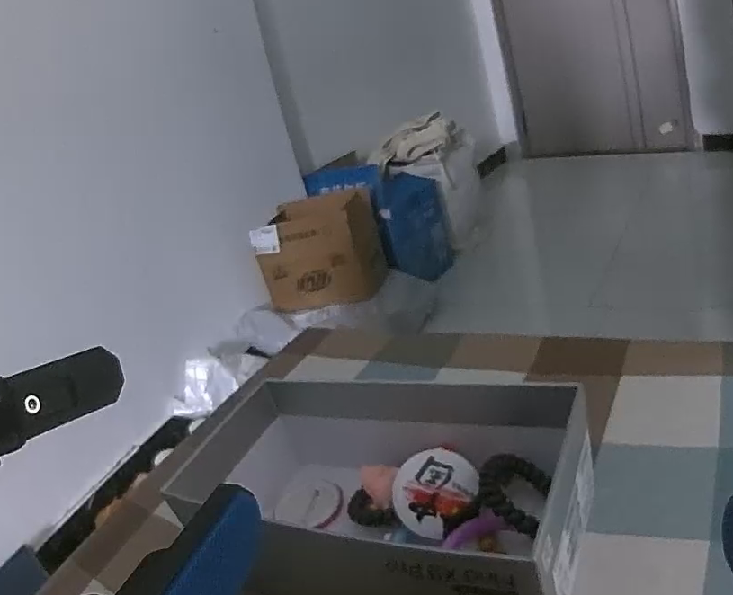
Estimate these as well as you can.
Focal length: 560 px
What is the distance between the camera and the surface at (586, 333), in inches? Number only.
44.4

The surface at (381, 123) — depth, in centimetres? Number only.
183.9

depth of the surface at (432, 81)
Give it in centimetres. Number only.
207.2

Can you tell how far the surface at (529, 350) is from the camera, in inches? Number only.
14.7

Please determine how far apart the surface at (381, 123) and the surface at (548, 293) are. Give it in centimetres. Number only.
87.3

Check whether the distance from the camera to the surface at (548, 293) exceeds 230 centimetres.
no

